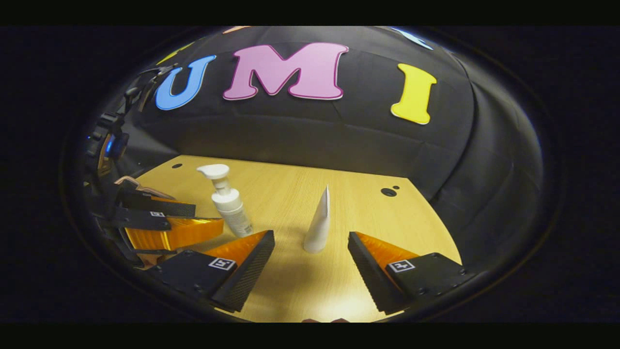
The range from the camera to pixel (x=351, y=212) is 339 mm.
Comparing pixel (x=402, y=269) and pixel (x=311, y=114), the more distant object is pixel (x=311, y=114).
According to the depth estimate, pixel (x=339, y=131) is 436 mm from the camera.
